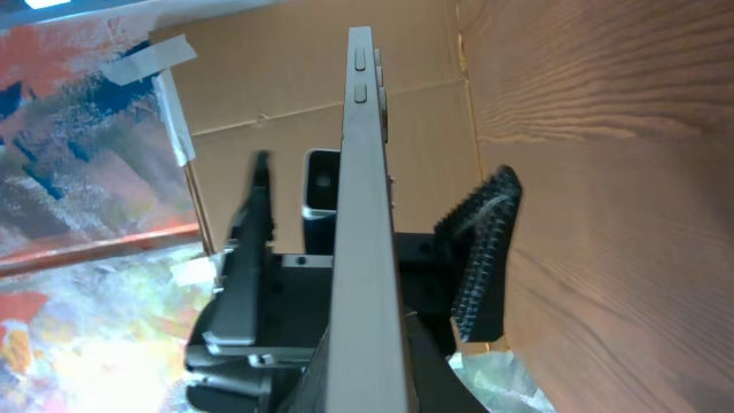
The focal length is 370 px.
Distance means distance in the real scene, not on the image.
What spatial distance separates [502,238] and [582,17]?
1.068 ft

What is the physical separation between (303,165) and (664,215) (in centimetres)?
59.4

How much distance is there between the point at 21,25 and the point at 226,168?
0.48m

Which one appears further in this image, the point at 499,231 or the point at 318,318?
the point at 318,318

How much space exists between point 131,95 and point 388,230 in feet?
2.77

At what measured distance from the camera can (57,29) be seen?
0.72 m

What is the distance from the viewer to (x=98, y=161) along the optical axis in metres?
0.77

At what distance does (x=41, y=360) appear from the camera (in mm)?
850

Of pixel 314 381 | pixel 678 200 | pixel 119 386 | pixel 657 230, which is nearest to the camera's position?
pixel 314 381

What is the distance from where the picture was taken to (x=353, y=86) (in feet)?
0.41

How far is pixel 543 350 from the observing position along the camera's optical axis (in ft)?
1.98

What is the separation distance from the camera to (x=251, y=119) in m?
0.74

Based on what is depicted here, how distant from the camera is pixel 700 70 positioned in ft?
0.79

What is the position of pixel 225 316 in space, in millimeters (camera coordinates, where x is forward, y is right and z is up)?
(145, -54, -44)

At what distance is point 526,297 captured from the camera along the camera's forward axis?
0.63 metres

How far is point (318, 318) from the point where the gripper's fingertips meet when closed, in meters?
0.08

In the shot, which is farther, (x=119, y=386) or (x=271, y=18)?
(x=119, y=386)

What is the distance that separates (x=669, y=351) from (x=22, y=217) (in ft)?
3.62

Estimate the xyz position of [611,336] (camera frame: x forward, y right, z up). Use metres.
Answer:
(0.397, 0.267, -0.142)

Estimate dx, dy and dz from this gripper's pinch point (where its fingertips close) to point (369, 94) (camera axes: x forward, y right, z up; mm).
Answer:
(26, 2, 71)

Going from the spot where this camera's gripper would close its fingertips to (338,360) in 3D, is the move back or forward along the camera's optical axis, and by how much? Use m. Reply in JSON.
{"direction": "back", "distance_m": 0.035}

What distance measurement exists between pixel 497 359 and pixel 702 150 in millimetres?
733

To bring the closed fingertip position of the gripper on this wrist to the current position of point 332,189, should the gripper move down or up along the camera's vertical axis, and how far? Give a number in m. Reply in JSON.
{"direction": "up", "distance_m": 0.044}

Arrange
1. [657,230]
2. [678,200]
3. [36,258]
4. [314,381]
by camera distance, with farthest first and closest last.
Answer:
[36,258], [657,230], [678,200], [314,381]

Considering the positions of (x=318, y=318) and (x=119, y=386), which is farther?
(x=119, y=386)

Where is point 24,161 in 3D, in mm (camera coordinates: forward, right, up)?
(769, -707, 91)

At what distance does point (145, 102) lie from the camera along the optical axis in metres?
0.74
